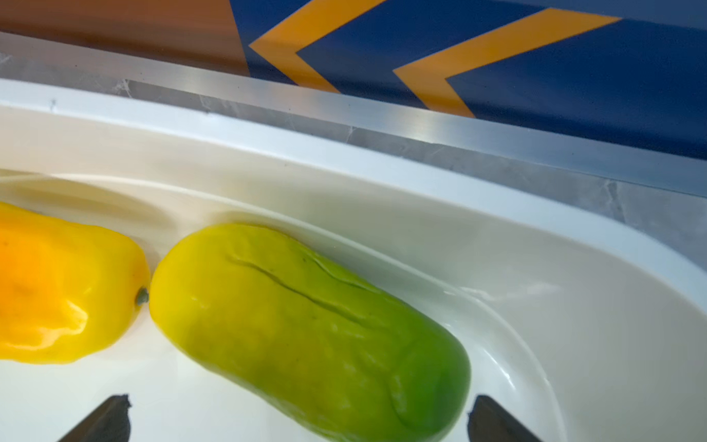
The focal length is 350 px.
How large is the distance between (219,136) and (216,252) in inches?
1.93

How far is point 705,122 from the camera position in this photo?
206mm

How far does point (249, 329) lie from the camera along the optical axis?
118mm

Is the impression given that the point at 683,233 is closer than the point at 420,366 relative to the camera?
No

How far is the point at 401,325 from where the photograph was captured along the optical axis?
12.9 centimetres

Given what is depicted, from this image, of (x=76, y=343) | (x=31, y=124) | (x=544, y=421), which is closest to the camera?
(x=31, y=124)

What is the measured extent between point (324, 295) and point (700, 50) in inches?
7.28

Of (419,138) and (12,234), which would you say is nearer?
(12,234)

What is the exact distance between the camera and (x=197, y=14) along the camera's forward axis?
0.603 ft

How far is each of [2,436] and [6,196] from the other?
104 mm

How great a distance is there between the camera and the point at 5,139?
0.348 ft

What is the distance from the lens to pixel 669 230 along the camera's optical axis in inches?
7.87

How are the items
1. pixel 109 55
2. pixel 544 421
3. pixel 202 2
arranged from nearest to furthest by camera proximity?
pixel 544 421
pixel 202 2
pixel 109 55

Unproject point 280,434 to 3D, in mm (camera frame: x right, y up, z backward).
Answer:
(-32, -85, -145)

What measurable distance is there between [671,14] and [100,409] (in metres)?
0.23

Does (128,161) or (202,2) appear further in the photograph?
(202,2)

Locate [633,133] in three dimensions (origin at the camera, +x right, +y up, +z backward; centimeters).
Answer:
(14.8, 4.4, -21.3)

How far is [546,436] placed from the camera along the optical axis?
154 mm

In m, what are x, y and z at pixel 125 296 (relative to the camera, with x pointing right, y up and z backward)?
(-0.092, -0.028, -0.127)

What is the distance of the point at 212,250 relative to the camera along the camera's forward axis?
12.6 cm

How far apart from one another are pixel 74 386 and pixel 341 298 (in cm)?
13.5

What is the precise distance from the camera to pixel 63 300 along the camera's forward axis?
0.380 feet
